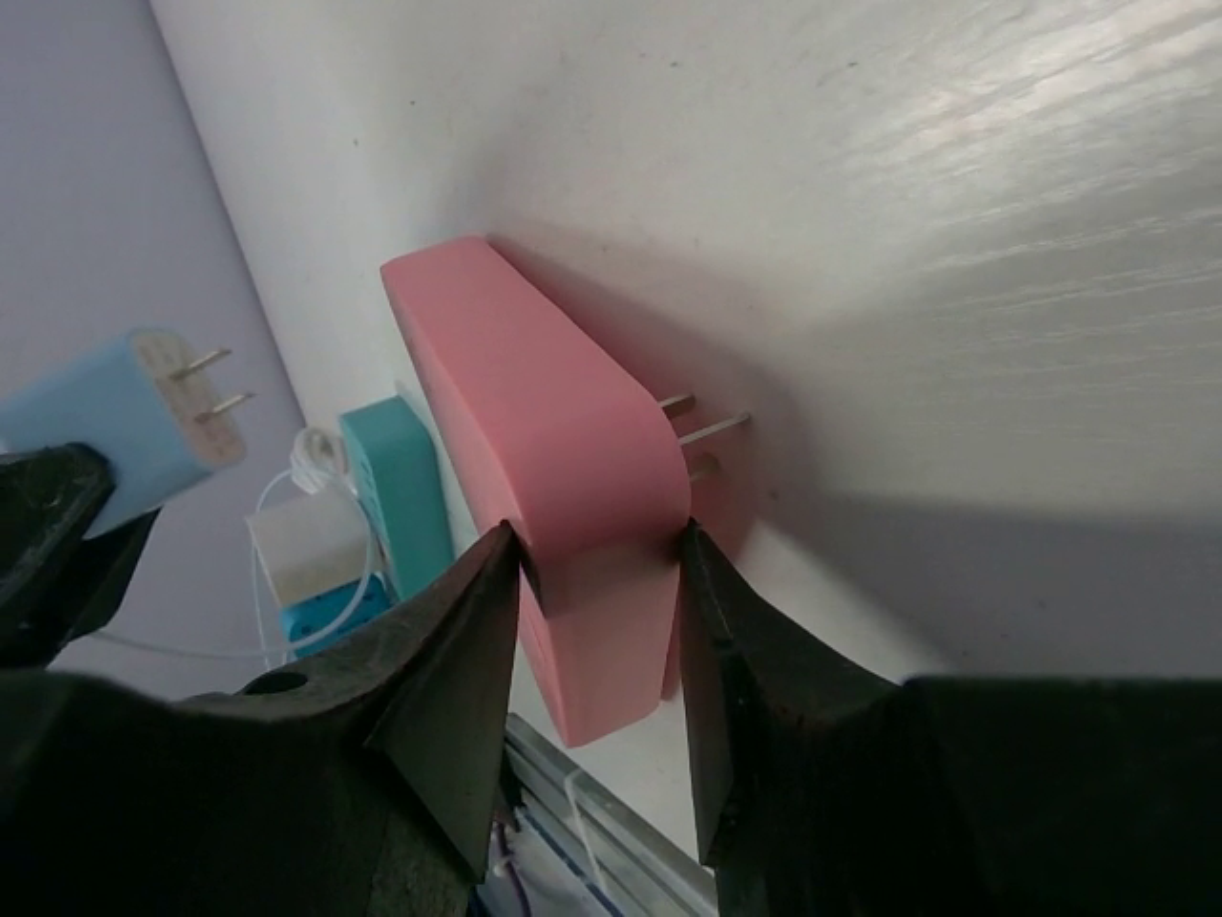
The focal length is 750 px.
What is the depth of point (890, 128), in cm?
10.0
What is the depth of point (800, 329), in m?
0.13
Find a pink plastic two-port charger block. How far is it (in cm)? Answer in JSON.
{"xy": [562, 449], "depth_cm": 12.8}
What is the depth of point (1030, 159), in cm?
8.6
